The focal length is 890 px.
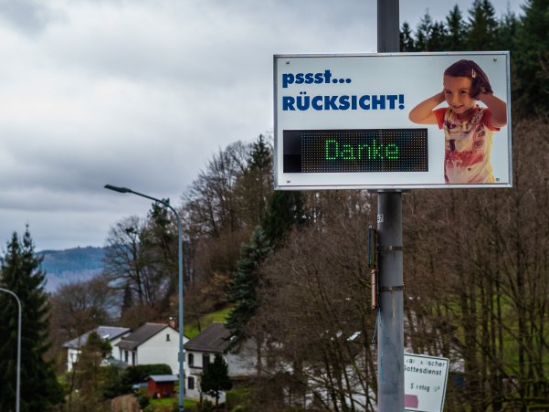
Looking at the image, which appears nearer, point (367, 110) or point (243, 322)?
point (367, 110)

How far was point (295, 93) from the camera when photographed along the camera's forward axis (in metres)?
5.94

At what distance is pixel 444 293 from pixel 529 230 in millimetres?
2673

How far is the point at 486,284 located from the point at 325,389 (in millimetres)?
9669

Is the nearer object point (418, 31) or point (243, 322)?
point (243, 322)

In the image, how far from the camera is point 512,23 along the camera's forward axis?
65.5 metres

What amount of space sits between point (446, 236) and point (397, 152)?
1797 centimetres

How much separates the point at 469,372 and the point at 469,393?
0.55 m

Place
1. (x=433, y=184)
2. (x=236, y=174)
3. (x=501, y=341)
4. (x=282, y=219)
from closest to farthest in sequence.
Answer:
(x=433, y=184) < (x=501, y=341) < (x=282, y=219) < (x=236, y=174)

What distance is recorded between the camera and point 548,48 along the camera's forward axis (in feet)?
165

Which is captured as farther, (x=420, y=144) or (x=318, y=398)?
(x=318, y=398)

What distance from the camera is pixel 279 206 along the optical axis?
48713 mm

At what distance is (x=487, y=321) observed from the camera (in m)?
23.3

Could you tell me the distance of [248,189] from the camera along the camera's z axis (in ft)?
209

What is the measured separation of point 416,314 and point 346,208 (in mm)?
6277

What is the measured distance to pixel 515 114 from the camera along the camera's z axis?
3469 centimetres

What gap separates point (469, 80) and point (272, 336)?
28793 millimetres

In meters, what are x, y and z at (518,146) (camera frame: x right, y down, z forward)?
(6.72, -1.62, 25.23)

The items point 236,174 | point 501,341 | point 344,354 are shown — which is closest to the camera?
point 501,341

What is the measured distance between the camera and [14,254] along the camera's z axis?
65599 mm

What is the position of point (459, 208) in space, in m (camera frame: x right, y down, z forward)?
(4.83, 0.09, 23.77)

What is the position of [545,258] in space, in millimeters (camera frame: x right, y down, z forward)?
(7054, 1397, 23645)

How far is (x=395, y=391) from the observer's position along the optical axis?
5863mm
